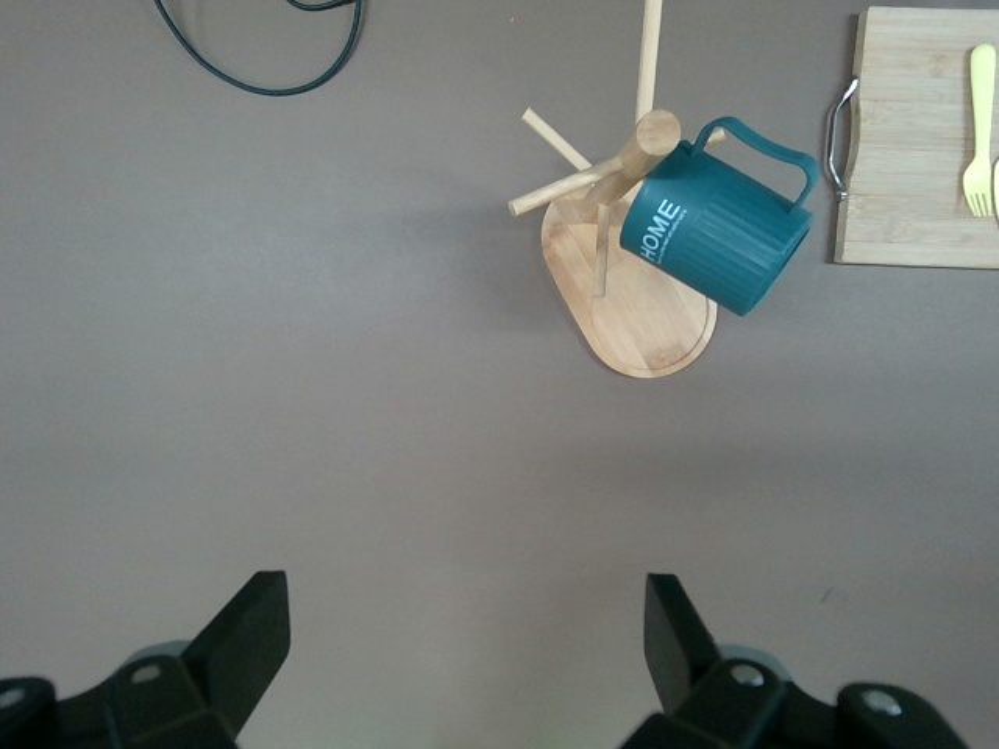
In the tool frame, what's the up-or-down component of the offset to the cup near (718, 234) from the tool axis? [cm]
13.3 cm up.
